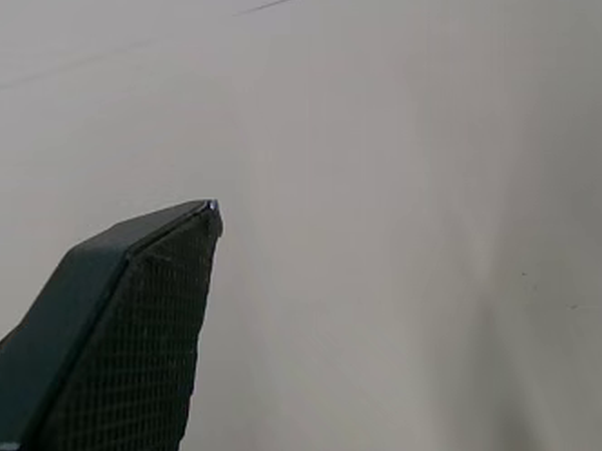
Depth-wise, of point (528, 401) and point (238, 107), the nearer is point (528, 401).
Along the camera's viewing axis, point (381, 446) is 6.3 in out.
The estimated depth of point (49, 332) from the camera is 2.7 in.
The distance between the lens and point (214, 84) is 10.8 in.
